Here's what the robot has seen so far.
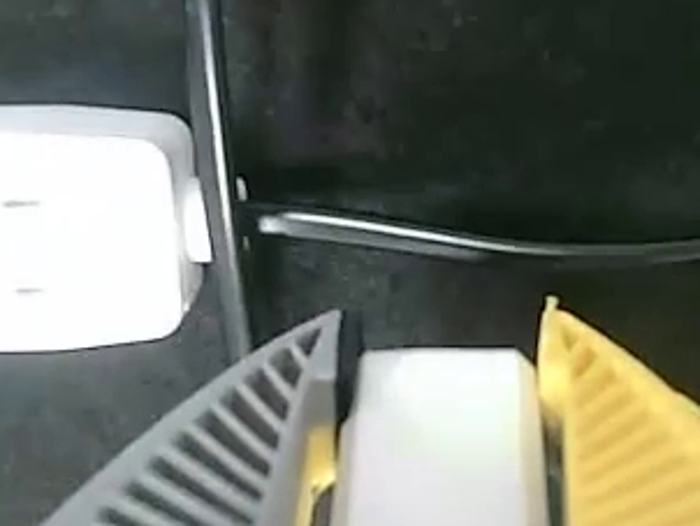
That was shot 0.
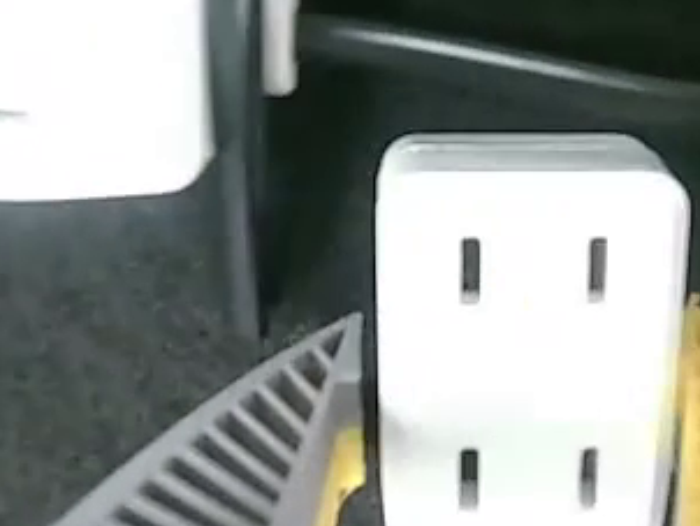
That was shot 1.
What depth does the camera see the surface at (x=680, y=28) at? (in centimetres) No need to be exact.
11
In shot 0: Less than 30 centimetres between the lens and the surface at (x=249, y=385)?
Yes
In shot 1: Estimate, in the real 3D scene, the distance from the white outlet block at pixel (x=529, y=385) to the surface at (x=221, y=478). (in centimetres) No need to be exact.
3
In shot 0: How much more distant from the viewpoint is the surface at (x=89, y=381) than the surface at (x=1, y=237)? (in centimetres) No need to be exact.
3
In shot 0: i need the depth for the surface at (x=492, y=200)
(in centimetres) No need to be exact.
15
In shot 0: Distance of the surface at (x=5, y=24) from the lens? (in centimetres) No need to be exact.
15
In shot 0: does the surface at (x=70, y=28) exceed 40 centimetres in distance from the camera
No
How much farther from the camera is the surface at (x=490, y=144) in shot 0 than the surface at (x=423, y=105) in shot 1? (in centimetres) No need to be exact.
3
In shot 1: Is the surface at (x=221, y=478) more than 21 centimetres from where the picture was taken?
No
